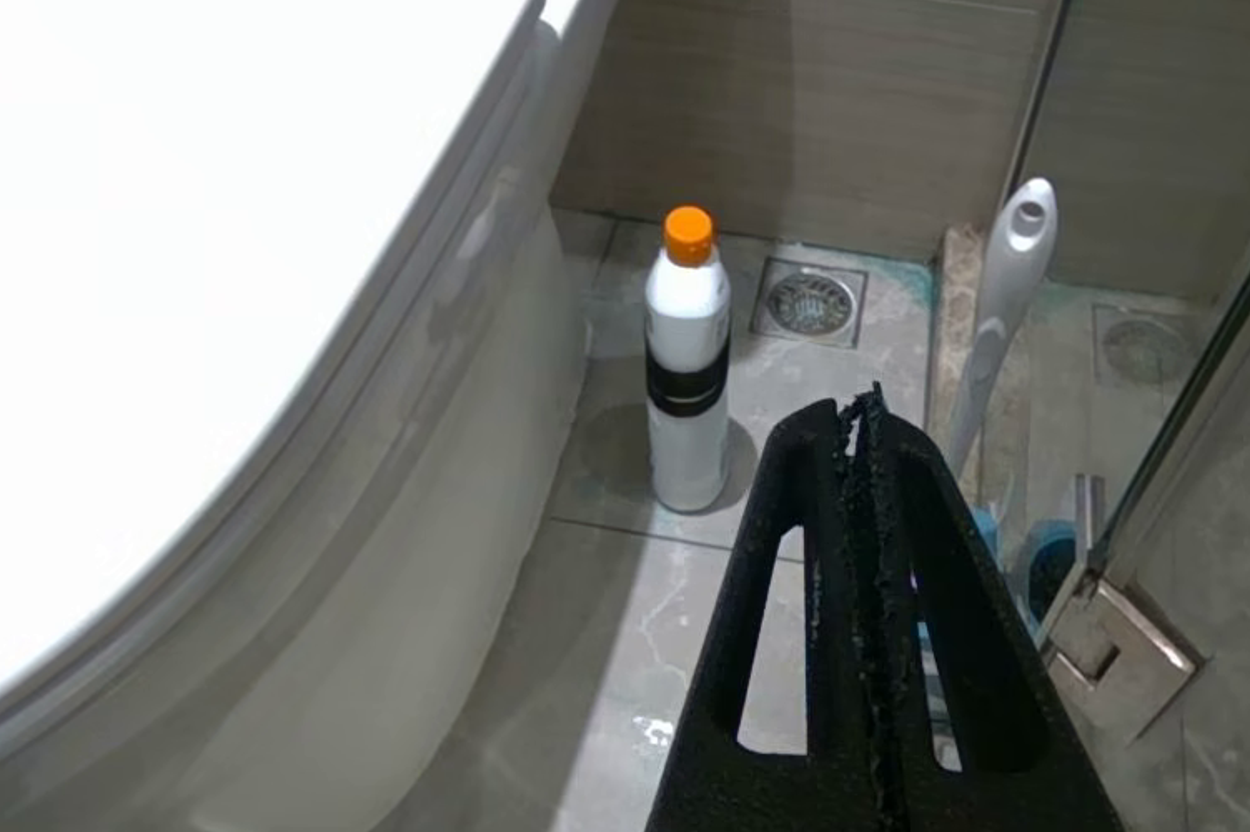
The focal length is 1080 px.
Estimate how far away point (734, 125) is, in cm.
97.7
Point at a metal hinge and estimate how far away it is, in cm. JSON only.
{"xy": [1116, 651], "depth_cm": 50.3}
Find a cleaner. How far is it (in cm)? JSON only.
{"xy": [686, 365], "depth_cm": 74.4}
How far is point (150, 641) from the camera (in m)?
0.370
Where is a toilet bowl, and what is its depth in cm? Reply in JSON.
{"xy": [373, 608], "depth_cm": 66.2}
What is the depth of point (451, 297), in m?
0.509
